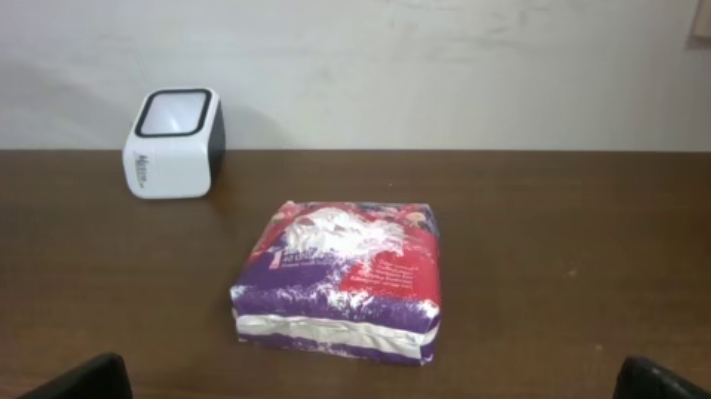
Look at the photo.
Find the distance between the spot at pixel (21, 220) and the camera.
19.7 in
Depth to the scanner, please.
20.0 in
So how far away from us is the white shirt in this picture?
Not in frame
